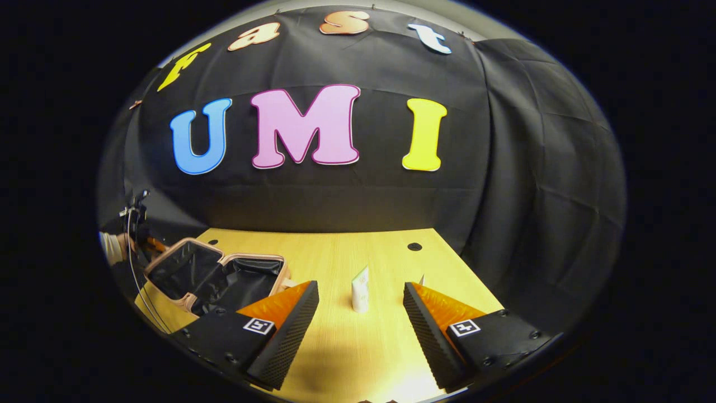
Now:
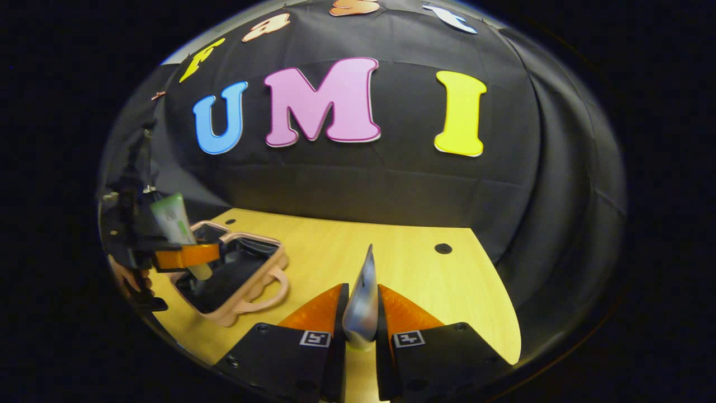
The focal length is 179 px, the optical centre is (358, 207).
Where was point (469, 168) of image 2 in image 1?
[430, 180]
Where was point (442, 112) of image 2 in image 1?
[409, 136]
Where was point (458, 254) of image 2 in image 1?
[429, 251]
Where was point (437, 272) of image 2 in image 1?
[416, 267]
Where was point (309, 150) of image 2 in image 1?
[294, 172]
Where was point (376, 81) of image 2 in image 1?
[357, 109]
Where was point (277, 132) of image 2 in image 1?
[263, 154]
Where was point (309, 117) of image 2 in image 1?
[295, 141]
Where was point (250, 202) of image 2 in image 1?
[231, 222]
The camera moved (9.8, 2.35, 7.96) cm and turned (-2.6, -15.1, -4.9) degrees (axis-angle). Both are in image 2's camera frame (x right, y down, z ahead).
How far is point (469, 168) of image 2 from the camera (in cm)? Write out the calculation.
In image 1: (430, 180)
Lens distortion: too large to triangulate
Depth ~ 45.6 cm
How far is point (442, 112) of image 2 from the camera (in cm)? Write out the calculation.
In image 1: (409, 136)
Lens distortion: too large to triangulate
Depth ~ 38.2 cm
